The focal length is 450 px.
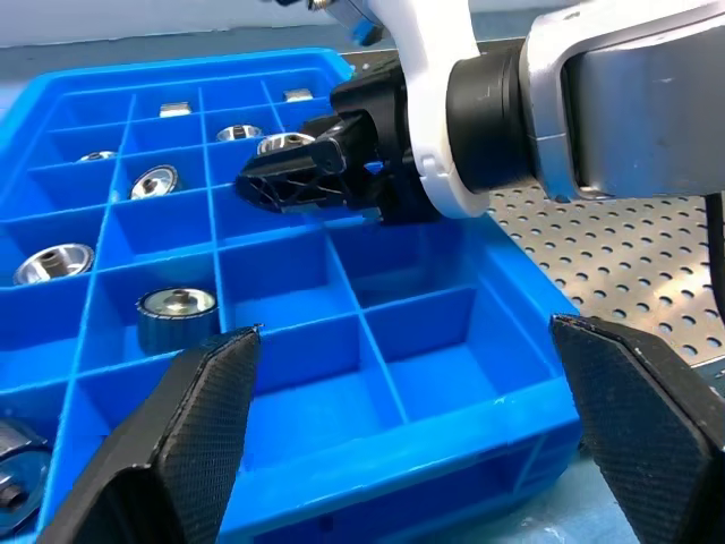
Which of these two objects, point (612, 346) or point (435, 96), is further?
point (435, 96)

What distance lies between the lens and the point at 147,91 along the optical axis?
0.328 meters

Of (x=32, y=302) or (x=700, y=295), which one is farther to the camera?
(x=700, y=295)

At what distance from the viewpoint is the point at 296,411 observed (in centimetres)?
17.8

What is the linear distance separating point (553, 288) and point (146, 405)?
0.437 ft

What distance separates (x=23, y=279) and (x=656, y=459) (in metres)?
0.239

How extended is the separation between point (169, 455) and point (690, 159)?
0.131 meters

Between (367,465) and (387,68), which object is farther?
(387,68)

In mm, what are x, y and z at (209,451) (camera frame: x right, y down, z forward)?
(-26, 29, 73)

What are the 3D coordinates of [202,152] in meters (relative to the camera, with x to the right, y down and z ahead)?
(-0.099, -0.075, 0.271)

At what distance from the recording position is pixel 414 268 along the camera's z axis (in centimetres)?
24.0

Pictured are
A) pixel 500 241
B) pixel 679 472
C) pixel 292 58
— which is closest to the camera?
pixel 679 472

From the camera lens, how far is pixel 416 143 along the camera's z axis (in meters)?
0.142

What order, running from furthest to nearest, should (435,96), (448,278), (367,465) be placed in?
(448,278)
(435,96)
(367,465)

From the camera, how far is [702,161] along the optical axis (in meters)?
0.110

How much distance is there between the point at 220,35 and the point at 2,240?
0.485 m

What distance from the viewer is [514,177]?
0.141 meters

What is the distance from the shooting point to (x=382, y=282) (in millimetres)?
232

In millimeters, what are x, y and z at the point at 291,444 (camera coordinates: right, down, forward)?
(-27, 64, 167)

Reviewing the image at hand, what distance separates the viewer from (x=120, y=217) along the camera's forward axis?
227 millimetres

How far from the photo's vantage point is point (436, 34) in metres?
0.138

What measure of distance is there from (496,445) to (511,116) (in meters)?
0.092
